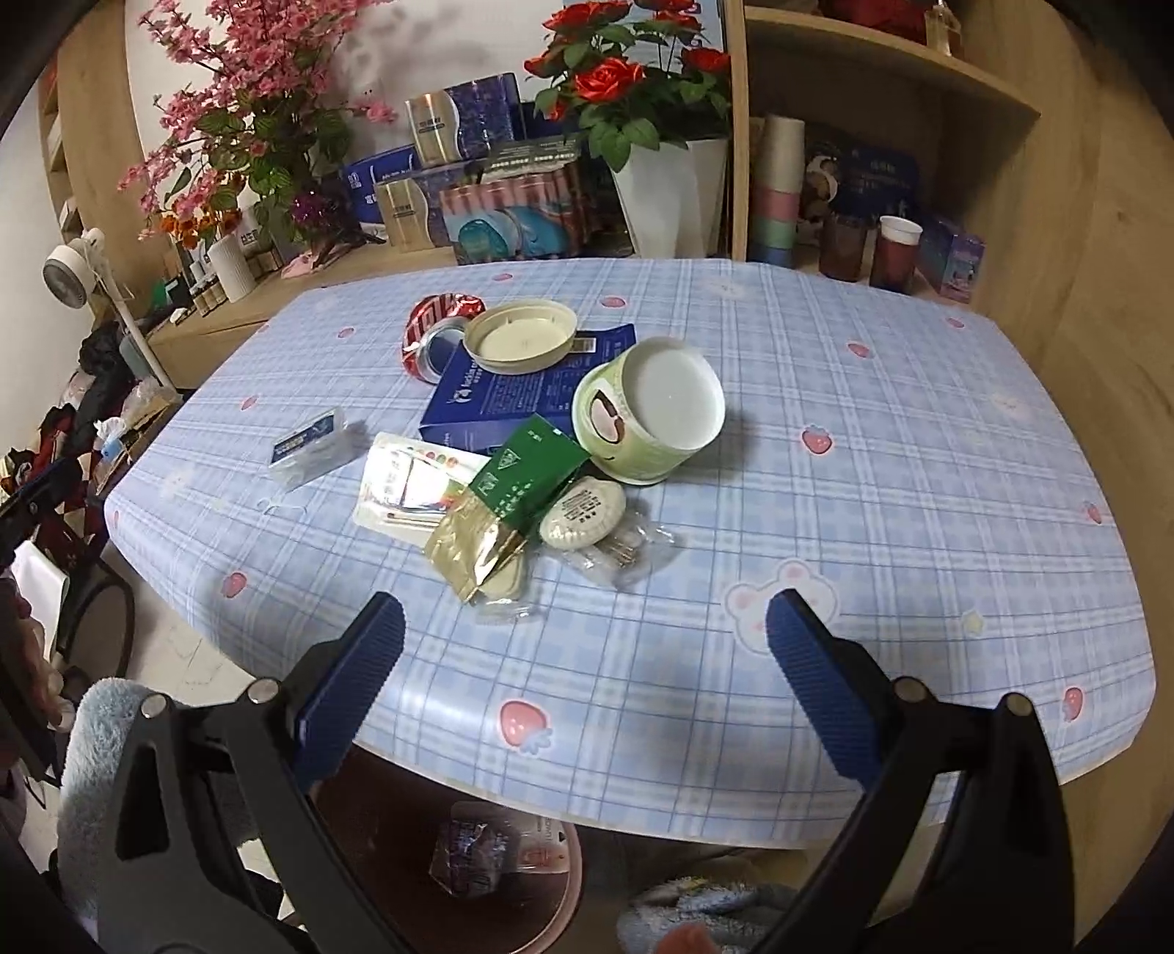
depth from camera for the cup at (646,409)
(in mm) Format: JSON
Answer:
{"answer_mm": 252}
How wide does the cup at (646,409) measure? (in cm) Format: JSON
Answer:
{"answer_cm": 9.2}
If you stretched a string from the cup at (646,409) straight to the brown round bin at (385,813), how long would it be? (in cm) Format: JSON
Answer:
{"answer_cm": 50.6}
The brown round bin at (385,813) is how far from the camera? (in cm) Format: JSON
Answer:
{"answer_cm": 36.1}
